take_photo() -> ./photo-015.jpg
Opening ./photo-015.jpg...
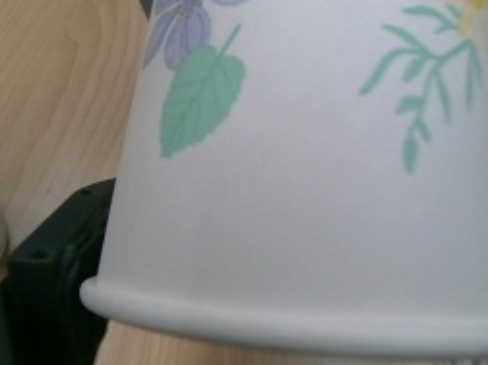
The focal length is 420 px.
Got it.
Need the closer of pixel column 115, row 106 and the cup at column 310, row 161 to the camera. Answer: the cup at column 310, row 161
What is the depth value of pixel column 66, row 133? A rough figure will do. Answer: 26 cm
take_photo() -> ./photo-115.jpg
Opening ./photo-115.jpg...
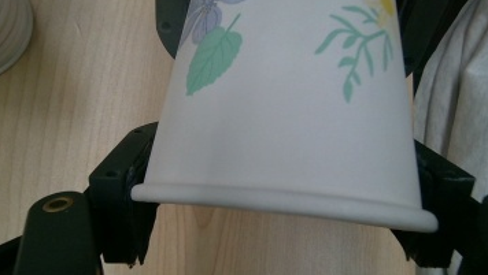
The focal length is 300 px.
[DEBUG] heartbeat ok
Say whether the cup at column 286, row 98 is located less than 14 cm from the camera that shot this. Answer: yes
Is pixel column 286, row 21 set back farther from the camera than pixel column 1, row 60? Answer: no
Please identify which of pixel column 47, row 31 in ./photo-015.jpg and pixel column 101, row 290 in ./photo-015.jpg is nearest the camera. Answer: pixel column 101, row 290 in ./photo-015.jpg
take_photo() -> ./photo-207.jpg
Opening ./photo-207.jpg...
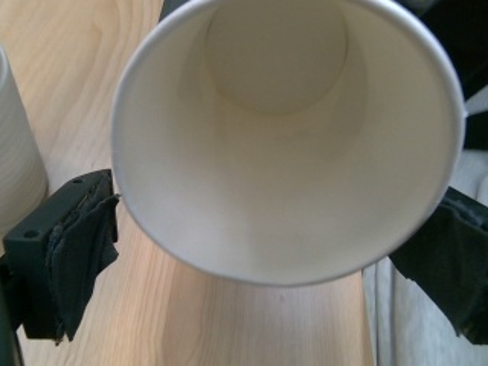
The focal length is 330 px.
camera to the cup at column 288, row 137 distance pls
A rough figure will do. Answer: 12 cm
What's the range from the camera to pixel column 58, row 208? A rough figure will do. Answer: 7 cm
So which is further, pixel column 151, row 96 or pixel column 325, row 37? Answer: pixel column 325, row 37
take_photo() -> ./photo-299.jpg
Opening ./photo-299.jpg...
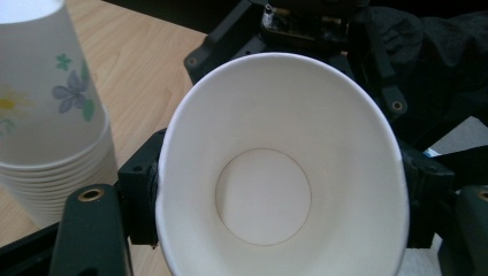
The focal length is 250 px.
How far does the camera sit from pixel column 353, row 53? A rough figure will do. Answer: 14 cm
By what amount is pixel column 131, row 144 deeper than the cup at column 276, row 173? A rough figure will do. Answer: 15 cm
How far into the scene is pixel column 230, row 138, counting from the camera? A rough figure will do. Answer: 11 cm
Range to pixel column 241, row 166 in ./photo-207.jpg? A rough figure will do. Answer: 11 cm
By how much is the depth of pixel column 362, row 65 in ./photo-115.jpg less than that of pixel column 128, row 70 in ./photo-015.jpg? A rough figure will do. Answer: 25 cm
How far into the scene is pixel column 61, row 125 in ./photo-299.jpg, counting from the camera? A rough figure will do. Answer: 14 cm
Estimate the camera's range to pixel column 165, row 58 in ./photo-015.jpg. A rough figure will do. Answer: 7 cm
